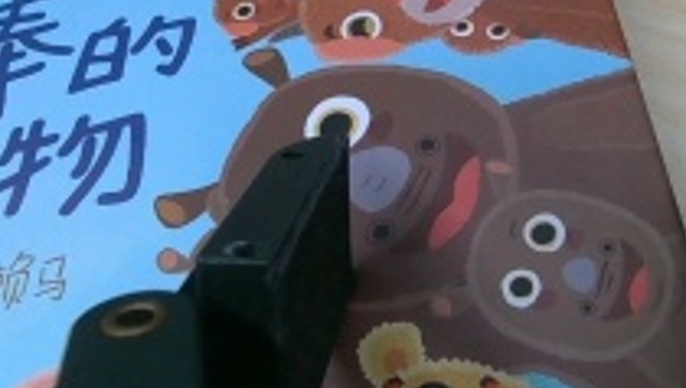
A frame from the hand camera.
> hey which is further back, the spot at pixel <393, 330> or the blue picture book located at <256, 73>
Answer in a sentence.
From the camera's viewpoint, the farther of the spot at pixel <393, 330> and the blue picture book located at <256, 73> is the blue picture book located at <256, 73>.
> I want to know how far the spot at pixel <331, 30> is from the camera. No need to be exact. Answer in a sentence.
Along the camera's viewing axis, the spot at pixel <331, 30> is 14 cm out.
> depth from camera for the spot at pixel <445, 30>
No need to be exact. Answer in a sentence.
The spot at pixel <445, 30> sits 13 cm from the camera.
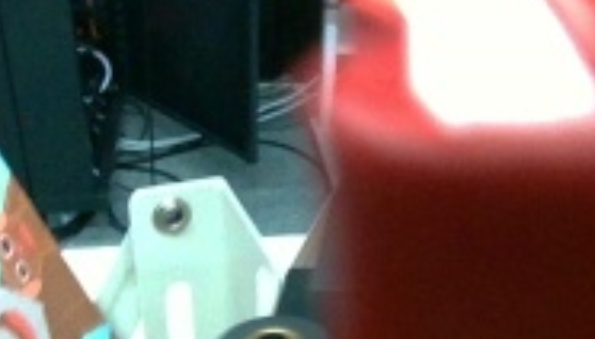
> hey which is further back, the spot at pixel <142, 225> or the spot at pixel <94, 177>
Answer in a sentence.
From the camera's viewpoint, the farther of the spot at pixel <142, 225> and the spot at pixel <94, 177> is the spot at pixel <94, 177>.
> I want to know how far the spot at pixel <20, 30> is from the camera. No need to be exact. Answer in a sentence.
Along the camera's viewing axis, the spot at pixel <20, 30> is 133 cm out.
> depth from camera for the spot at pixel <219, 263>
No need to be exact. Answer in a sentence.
The spot at pixel <219, 263> sits 19 cm from the camera.
